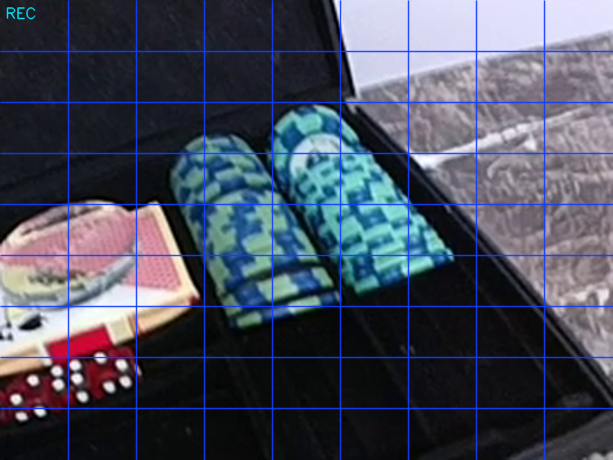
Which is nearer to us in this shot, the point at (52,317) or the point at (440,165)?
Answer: the point at (52,317)
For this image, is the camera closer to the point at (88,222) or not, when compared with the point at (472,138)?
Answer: yes
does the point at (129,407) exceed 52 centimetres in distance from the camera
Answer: no
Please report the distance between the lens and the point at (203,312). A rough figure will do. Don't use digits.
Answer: twenty-seven centimetres
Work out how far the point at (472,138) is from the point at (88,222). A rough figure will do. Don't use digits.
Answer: twenty centimetres
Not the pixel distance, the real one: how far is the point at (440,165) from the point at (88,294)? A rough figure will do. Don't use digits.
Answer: eighteen centimetres
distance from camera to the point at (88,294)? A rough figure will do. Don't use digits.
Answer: twenty-eight centimetres
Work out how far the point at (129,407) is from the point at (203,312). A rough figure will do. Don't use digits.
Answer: four centimetres
